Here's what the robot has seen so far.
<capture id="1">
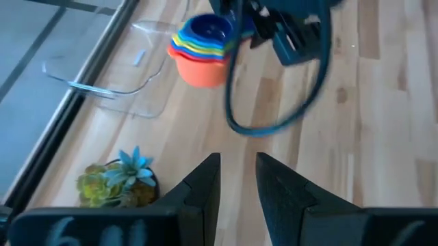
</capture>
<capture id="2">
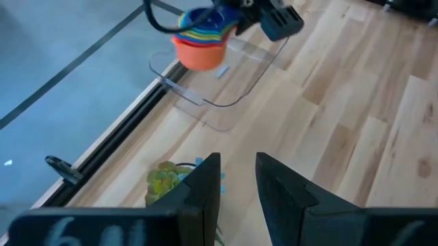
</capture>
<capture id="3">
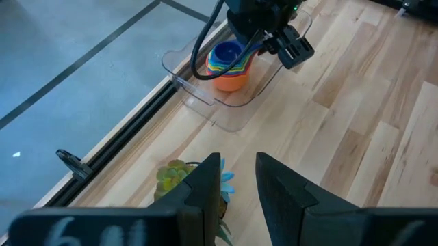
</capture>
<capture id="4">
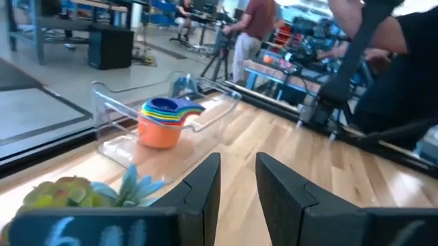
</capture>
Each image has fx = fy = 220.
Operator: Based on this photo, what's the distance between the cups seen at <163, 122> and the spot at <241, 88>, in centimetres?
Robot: 53.7 centimetres
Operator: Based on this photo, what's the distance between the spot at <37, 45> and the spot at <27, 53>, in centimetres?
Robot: 31.6 centimetres
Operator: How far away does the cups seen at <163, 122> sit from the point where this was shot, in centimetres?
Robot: 37.0 centimetres
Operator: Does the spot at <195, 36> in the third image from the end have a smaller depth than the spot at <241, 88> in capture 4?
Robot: Yes
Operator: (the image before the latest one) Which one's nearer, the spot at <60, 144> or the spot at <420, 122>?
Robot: The spot at <420, 122>
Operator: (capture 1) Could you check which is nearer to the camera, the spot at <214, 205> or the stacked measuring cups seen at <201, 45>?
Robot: The spot at <214, 205>
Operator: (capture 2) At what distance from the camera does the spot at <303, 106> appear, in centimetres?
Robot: 43.4 centimetres
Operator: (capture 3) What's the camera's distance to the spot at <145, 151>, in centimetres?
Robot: 40.2 centimetres
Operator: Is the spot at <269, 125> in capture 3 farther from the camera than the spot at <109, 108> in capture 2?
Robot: No
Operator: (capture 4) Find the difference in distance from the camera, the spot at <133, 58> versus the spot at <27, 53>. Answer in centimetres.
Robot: 81.3 centimetres
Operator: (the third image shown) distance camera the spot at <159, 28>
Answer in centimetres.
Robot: 186.7 centimetres
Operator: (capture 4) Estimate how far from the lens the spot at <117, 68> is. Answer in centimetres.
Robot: 339.9 centimetres
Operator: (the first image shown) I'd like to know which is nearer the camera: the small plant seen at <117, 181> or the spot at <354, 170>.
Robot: The small plant seen at <117, 181>
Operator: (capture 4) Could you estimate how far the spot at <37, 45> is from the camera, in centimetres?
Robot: 279.6 centimetres
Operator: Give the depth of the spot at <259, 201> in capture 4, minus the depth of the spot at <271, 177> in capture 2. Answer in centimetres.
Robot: 26.9 centimetres
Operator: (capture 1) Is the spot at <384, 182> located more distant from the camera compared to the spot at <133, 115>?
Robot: No
